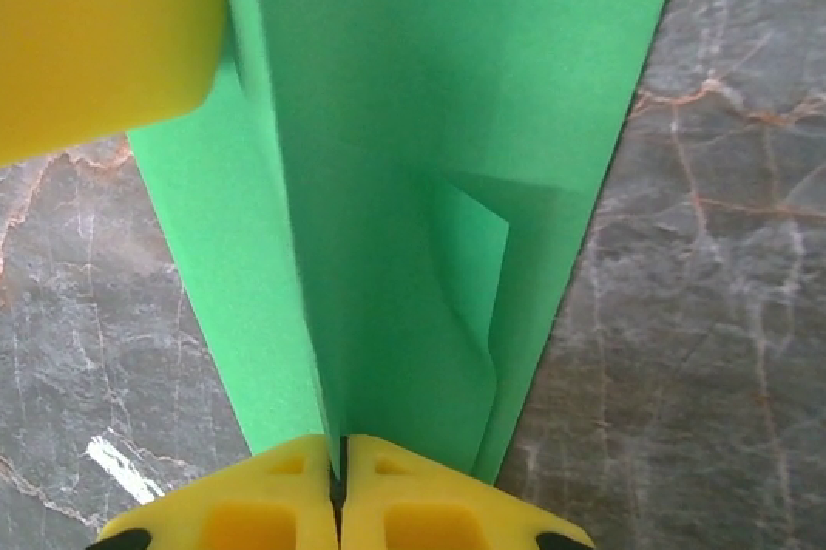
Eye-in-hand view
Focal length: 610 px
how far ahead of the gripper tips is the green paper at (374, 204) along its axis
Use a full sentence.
The green paper at (374, 204) lies ahead of the gripper tips, along the gripper axis, by 0.010 metres.
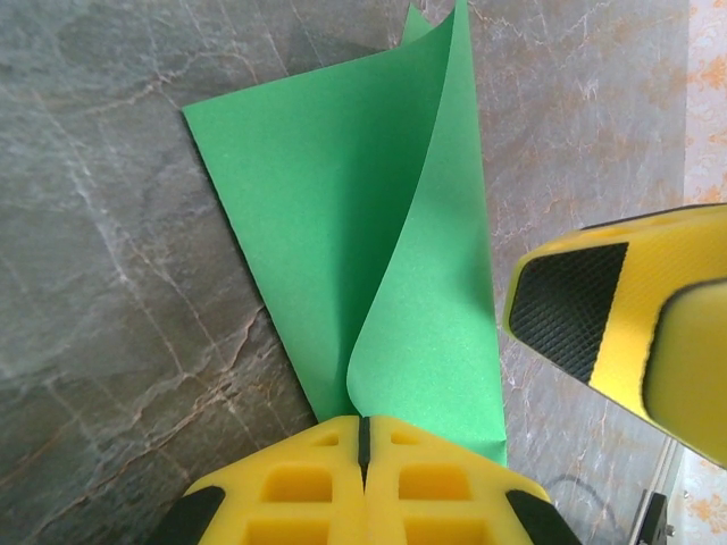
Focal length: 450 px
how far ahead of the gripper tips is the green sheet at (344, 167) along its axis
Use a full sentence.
The green sheet at (344, 167) lies ahead of the gripper tips, along the gripper axis, by 0.017 metres.
